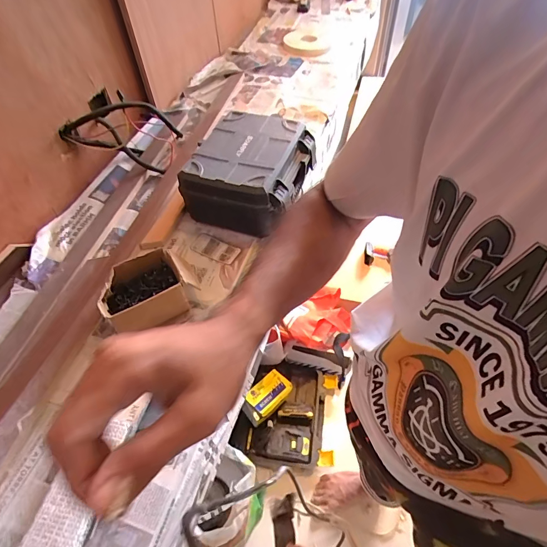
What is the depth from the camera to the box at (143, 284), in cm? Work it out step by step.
Edges: (98, 309), (182, 277)
Actual size parallel to the image plane: about 16.2 cm
Size in pixels = sqrt((182 - 98)^2 + (309 - 277)^2) = 90 px
Focal length: about 370 px
Distance = focal length * actual size / size in pixels = 370 * 16.2 / 90 = 66.6 cm
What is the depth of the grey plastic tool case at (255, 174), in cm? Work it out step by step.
Edges: (288, 120), (206, 224)
Actual size parallel to the image plane: about 29.5 cm
Size in pixels = sqrt((288 - 206)^2 + (224 - 120)^2) = 132 px
Distance = focal length * actual size / size in pixels = 370 * 29.5 / 132 = 82.7 cm
